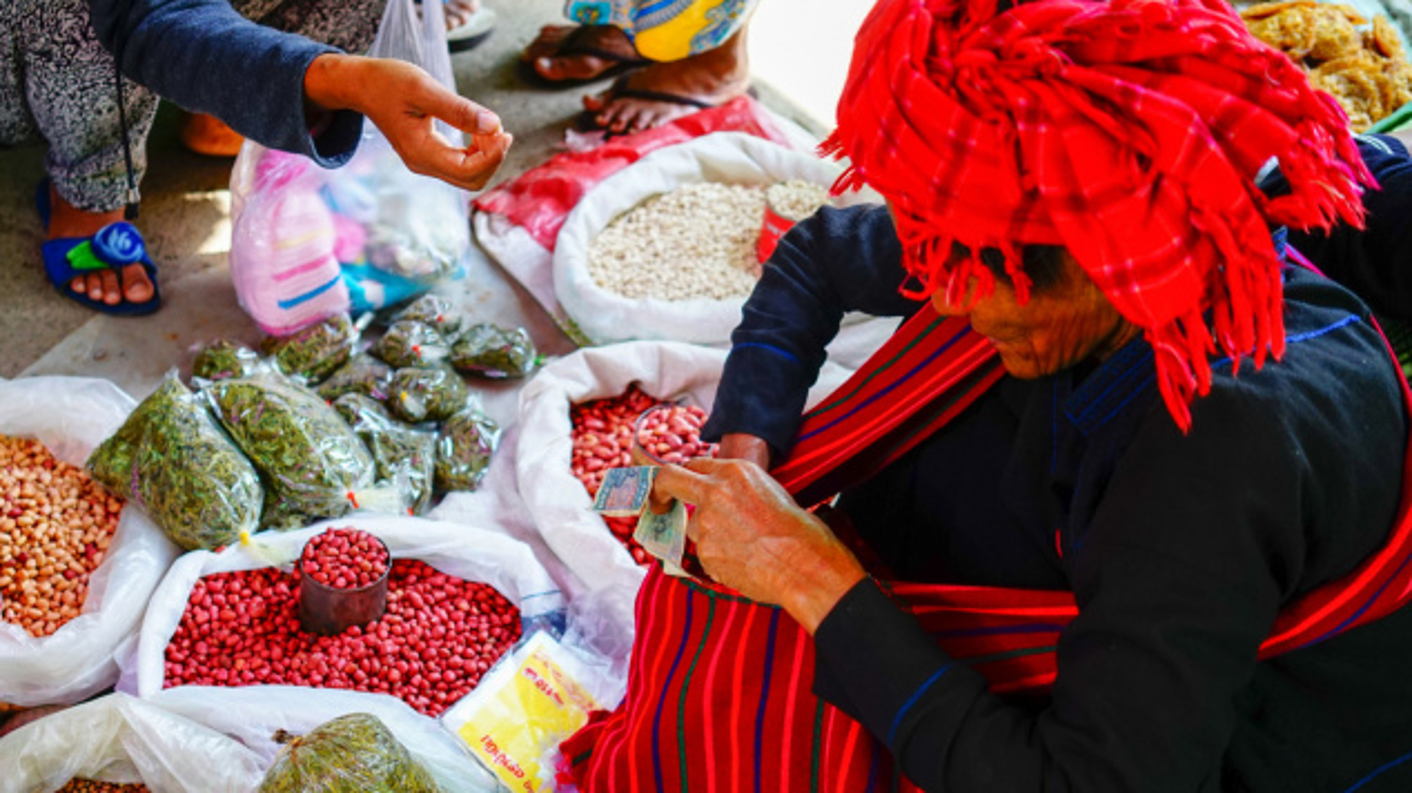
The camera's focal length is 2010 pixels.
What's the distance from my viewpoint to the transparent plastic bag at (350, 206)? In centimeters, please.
235.5 centimeters
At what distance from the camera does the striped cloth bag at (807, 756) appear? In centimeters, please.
164.2 centimeters
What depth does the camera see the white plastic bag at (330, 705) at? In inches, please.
74.4 inches
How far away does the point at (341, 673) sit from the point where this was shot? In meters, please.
1.966 meters
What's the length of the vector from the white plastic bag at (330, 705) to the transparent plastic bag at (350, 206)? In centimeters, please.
71.0 centimeters
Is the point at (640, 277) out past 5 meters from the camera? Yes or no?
no
